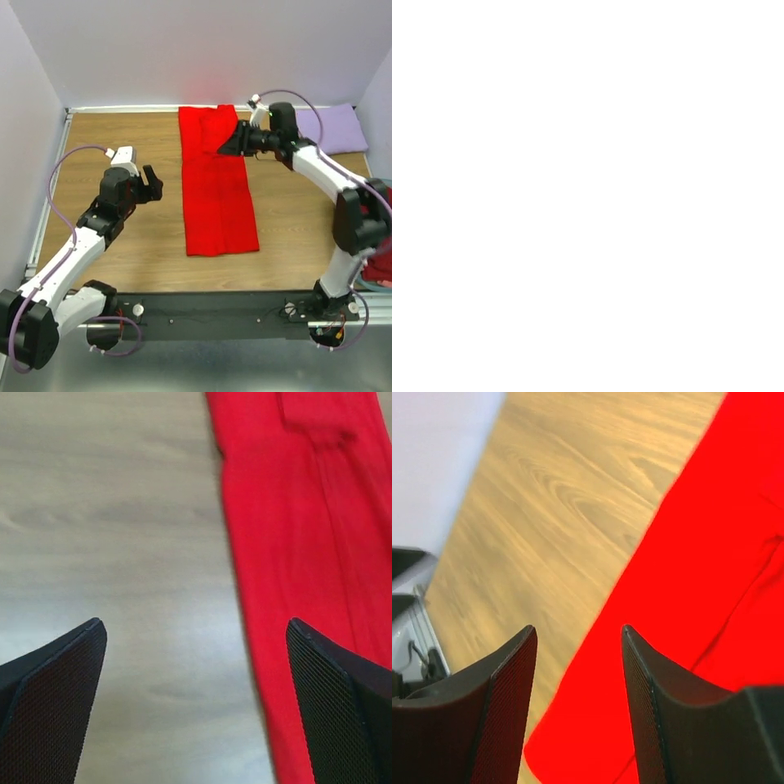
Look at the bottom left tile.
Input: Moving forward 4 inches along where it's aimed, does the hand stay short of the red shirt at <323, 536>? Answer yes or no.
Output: yes
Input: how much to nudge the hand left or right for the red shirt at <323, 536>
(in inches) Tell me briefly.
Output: From here, 4.7 inches to the right.
